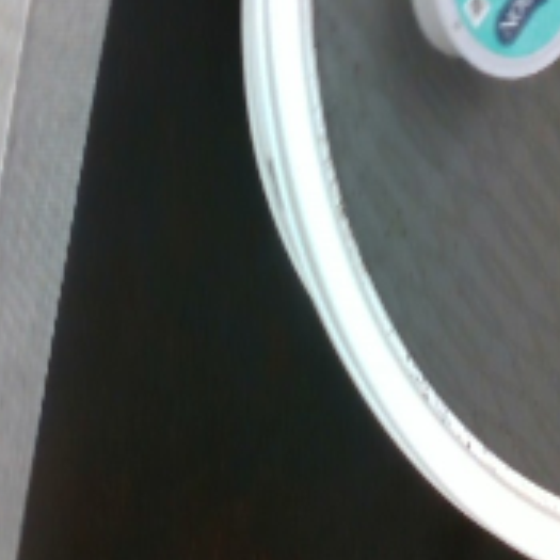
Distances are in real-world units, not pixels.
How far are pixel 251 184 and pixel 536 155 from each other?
0.628 ft

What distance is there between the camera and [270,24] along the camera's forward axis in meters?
0.269

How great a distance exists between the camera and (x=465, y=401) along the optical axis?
0.291 meters

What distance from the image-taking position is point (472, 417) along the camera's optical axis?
292 millimetres

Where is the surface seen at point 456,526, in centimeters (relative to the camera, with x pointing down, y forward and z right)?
(9.6, 46.9, 10.3)

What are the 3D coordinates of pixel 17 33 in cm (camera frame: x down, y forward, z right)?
(-9.0, 43.0, -14.4)

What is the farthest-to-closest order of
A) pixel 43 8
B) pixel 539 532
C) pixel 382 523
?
1. pixel 382 523
2. pixel 43 8
3. pixel 539 532

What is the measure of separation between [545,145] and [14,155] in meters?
0.285

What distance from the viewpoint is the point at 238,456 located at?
0.456 meters

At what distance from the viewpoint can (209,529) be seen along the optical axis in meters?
0.458

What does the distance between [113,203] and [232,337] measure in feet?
0.276

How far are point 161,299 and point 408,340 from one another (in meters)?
0.196

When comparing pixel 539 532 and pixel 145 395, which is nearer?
pixel 539 532

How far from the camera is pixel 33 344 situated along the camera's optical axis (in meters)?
0.442

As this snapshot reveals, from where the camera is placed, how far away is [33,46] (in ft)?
1.416

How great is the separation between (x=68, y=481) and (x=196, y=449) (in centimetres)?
7.4

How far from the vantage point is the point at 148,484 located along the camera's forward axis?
1.486 feet

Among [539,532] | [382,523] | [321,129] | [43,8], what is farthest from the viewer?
[382,523]

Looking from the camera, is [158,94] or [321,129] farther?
[158,94]

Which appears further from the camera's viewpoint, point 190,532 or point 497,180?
point 190,532

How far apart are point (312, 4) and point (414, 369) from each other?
0.310 feet

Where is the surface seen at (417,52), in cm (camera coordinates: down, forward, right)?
(-5.4, 27.9, 4.9)

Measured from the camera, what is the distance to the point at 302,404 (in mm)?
457
